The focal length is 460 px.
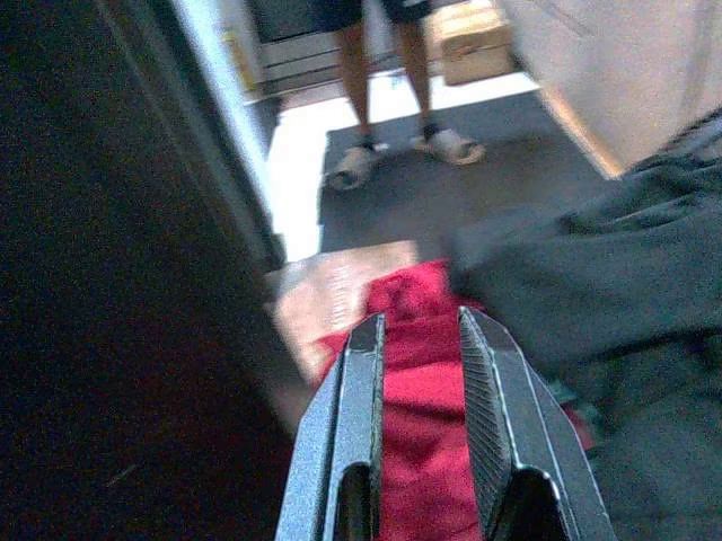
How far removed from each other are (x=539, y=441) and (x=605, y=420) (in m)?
0.170

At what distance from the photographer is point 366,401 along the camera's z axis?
0.079m

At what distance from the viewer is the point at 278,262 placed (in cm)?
112.4

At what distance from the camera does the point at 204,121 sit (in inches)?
36.08

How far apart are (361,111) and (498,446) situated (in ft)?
4.355

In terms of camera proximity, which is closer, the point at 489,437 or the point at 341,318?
the point at 489,437

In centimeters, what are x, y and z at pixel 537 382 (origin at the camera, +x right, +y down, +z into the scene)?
(3.1, 2.0, 8.2)

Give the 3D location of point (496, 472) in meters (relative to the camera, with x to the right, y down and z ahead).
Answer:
(0.021, 0.032, 0.073)

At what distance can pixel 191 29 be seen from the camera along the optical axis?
0.897 metres

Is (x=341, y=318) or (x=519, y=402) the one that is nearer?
(x=519, y=402)

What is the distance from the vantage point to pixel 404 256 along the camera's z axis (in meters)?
1.109

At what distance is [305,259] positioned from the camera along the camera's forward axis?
115.7 centimetres

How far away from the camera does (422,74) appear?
1.269 m

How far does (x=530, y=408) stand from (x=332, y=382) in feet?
0.113

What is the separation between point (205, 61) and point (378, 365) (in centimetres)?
100.2

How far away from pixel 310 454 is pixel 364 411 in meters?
0.011

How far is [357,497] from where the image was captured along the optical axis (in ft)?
0.221

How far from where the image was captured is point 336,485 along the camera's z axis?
6.6cm

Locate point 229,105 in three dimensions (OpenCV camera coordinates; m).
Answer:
(-0.291, -0.358, 0.992)

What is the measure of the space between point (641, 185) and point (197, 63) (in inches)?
34.51
